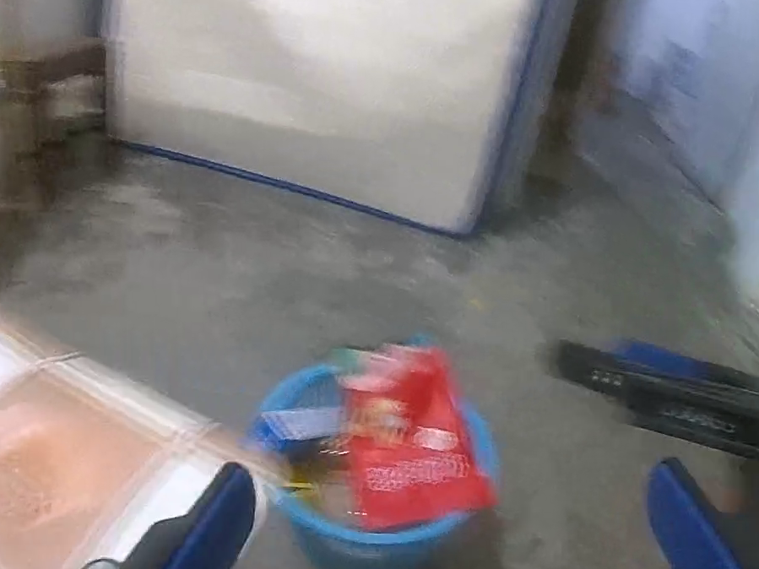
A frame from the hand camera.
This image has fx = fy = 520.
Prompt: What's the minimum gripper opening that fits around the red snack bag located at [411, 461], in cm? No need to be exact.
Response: around 13 centimeters

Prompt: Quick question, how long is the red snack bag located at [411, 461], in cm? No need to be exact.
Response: around 19 centimeters

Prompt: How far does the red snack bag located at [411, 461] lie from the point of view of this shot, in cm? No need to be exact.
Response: around 51 centimeters

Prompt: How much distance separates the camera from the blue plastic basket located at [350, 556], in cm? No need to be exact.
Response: around 49 centimeters

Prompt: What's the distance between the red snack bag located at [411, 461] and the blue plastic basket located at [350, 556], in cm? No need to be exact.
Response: around 12 centimeters

